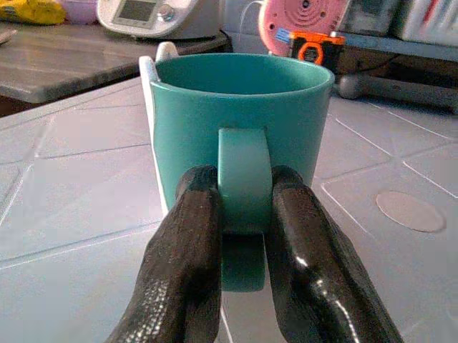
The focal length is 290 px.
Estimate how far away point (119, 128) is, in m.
0.266
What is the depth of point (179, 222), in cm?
6.6
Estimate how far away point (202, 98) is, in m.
0.092
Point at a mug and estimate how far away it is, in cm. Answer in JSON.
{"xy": [242, 113], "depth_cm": 9.3}
